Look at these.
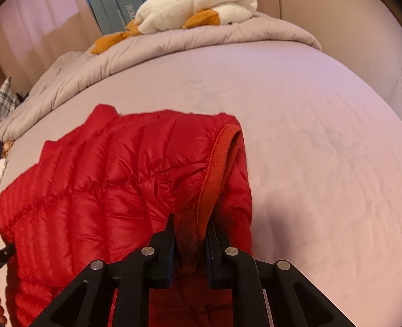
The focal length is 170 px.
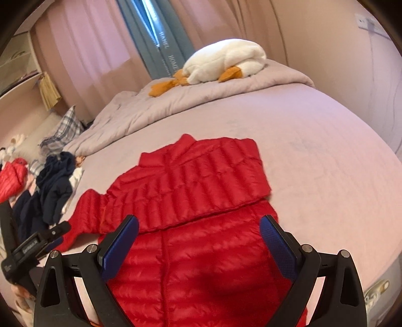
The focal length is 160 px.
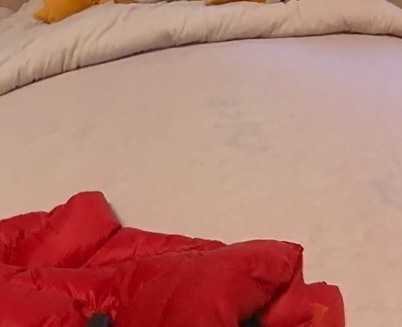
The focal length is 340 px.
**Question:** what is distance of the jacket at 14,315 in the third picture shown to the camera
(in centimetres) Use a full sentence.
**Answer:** The camera is separated from the jacket at 14,315 in the third picture shown by 11.0 centimetres.

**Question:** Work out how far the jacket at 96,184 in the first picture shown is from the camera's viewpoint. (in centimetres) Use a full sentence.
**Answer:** The jacket at 96,184 in the first picture shown lies at roughly 13.6 centimetres from the camera.

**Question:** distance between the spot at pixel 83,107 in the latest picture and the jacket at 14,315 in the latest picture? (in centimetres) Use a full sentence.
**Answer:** The estimated distance from the jacket at 14,315 in the latest picture to the spot at pixel 83,107 in the latest picture is 43.3 centimetres.

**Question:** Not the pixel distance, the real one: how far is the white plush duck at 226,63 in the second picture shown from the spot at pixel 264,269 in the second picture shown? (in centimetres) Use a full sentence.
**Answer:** In the real scene, the white plush duck at 226,63 in the second picture shown and the spot at pixel 264,269 in the second picture shown are separated by 82.5 centimetres, point to point.

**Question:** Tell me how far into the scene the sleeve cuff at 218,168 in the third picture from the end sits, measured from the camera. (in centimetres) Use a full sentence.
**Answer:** The range from the camera to the sleeve cuff at 218,168 in the third picture from the end is 9.9 centimetres.

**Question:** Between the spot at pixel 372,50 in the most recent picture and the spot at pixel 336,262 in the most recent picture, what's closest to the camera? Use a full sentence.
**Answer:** From the camera's viewpoint, the closer of the spot at pixel 372,50 in the most recent picture and the spot at pixel 336,262 in the most recent picture is the spot at pixel 336,262 in the most recent picture.

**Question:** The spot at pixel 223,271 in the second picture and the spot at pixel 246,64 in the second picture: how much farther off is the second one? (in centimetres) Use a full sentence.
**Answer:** The spot at pixel 246,64 in the second picture is farther from the camera than the spot at pixel 223,271 in the second picture by 43.1 centimetres.

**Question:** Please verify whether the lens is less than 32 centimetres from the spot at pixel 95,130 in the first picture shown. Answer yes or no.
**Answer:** Yes

